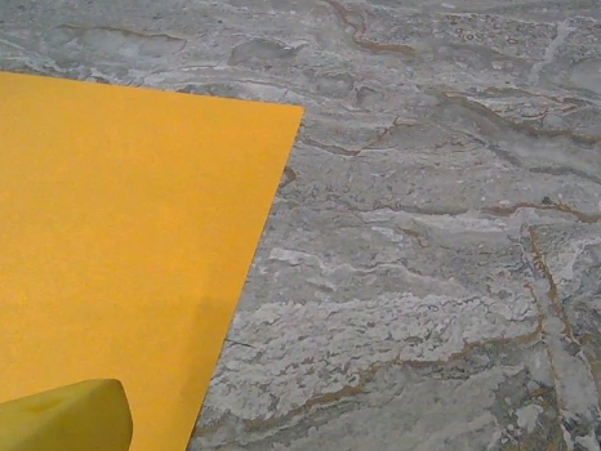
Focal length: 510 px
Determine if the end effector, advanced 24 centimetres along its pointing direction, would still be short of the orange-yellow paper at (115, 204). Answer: nope
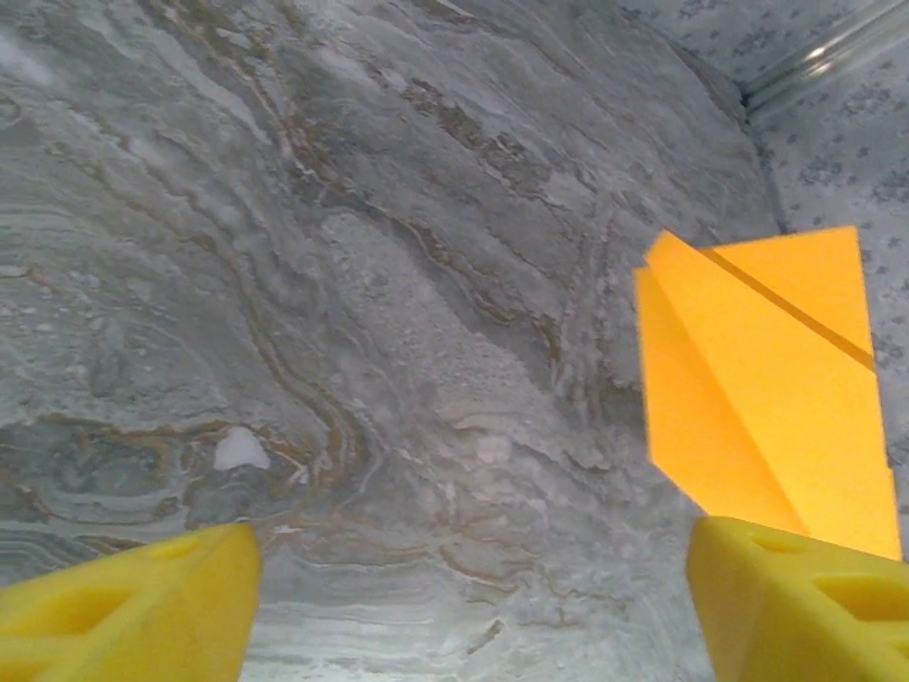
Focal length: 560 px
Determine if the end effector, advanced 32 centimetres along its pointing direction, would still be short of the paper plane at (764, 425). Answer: nope
